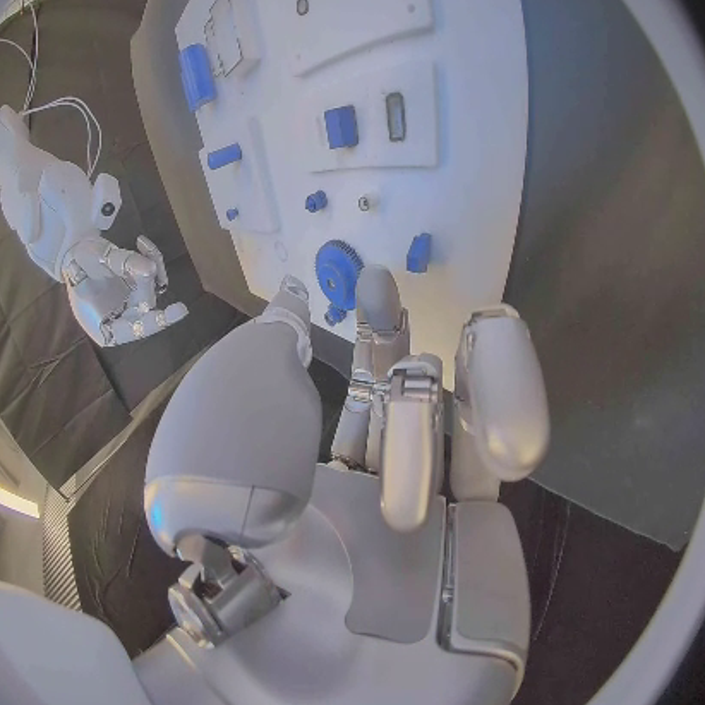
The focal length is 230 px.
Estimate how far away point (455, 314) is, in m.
0.167
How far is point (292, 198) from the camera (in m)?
0.227
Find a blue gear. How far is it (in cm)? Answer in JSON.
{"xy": [340, 265], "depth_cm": 21.2}
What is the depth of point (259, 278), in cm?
37.1
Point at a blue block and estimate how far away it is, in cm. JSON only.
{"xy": [340, 122], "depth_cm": 12.8}
